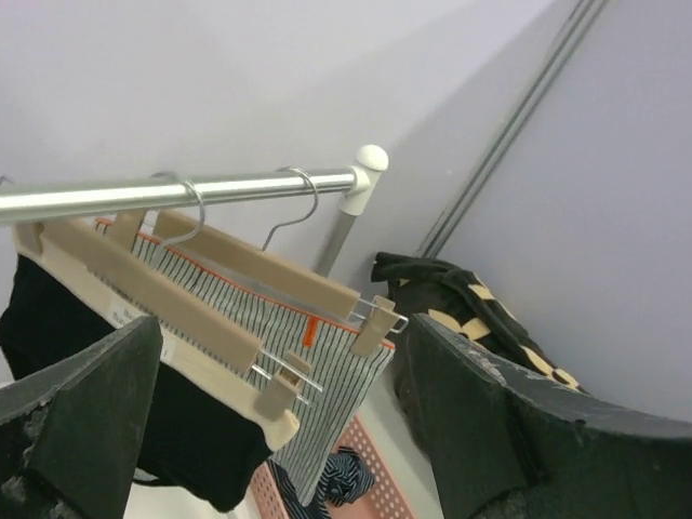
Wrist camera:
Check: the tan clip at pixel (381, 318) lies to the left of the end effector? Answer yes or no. no
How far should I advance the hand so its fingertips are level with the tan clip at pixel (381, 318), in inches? 5.6
